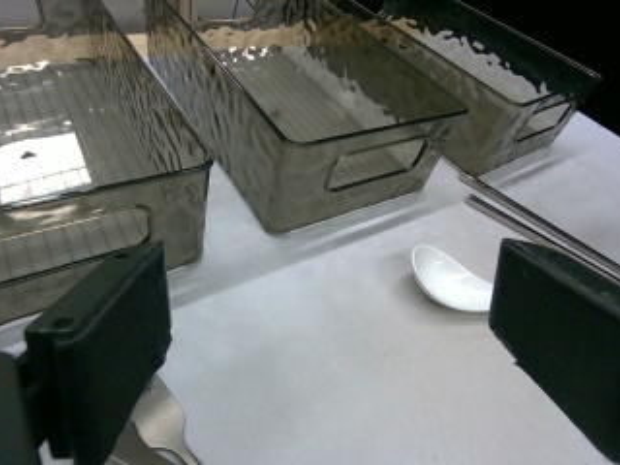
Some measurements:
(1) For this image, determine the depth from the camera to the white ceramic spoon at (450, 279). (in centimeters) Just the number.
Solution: 27.4
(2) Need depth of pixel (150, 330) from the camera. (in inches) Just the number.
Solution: 3.4
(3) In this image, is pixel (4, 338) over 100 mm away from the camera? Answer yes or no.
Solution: Yes.
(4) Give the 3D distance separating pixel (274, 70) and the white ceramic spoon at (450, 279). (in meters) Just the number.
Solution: 0.289
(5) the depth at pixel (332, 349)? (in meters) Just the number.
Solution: 0.234
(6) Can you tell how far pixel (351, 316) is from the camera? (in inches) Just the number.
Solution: 9.9
